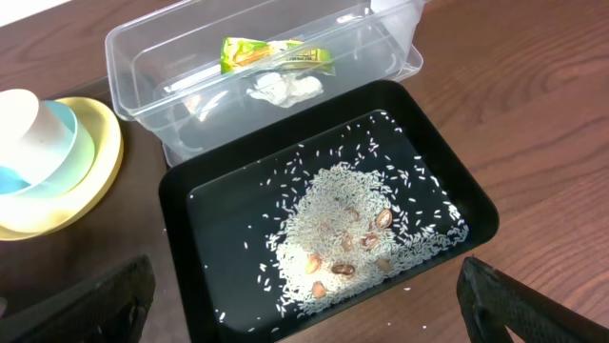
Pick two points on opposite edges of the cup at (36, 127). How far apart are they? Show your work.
True size ~ 9.2 cm
Opposite edges: (36, 96), (36, 183)
Size in the image = 183 - 96 = 87 px
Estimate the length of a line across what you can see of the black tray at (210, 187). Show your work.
True size ~ 27.2 cm
Opposite edges: (177, 274), (454, 154)
Size in the image = sqrt((454 - 177)**2 + (274 - 154)**2) = 302 px
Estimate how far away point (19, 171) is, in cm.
31.2
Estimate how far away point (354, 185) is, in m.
0.314
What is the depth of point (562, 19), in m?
0.376
